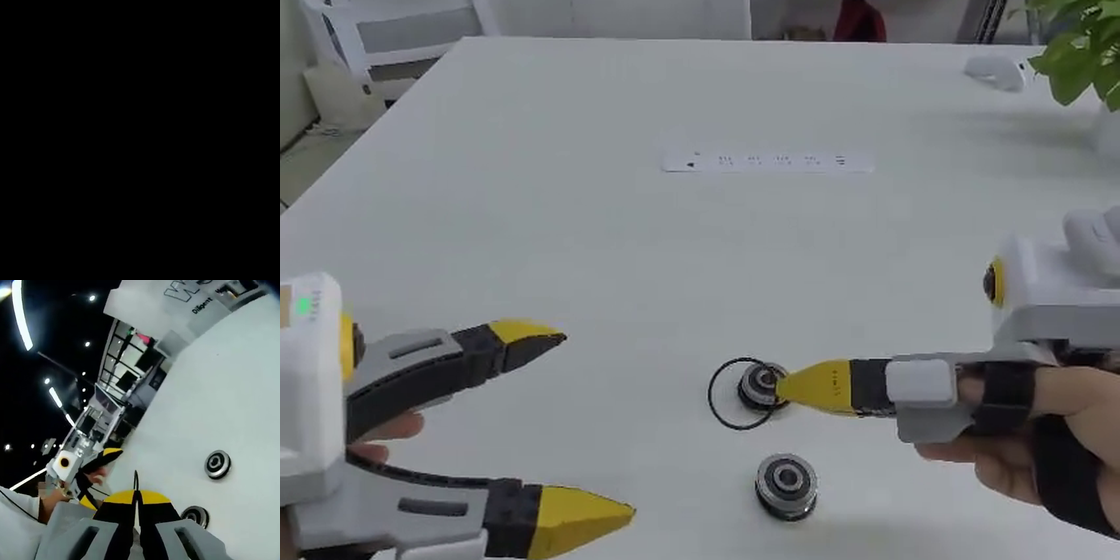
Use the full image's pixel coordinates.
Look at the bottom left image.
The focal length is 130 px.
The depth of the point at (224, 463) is 0.133 meters.
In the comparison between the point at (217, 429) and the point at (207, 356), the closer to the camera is the point at (217, 429).
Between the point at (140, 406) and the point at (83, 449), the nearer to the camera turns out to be the point at (140, 406).
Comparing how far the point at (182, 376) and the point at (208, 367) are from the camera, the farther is the point at (182, 376).
